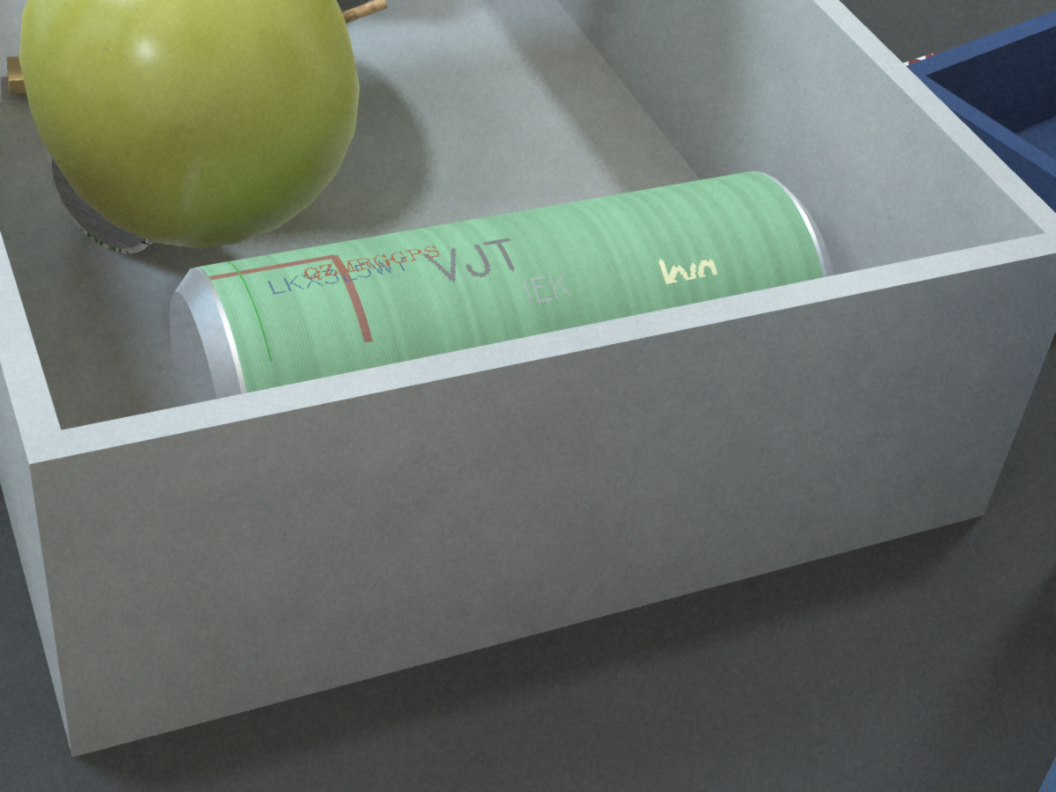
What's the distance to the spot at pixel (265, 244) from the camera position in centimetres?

The camera is 42.1 centimeters from the spot at pixel (265, 244).

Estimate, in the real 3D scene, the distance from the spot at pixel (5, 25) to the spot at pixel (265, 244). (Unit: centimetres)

~12.5 centimeters

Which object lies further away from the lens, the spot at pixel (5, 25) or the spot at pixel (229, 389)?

The spot at pixel (5, 25) is more distant.

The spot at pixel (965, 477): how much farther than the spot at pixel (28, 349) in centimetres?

Something like 8.6 centimeters.

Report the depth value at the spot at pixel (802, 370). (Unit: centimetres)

Roughly 31.9 centimeters from the viewpoint.

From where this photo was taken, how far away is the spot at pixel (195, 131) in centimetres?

Depth: 33.2 centimeters.

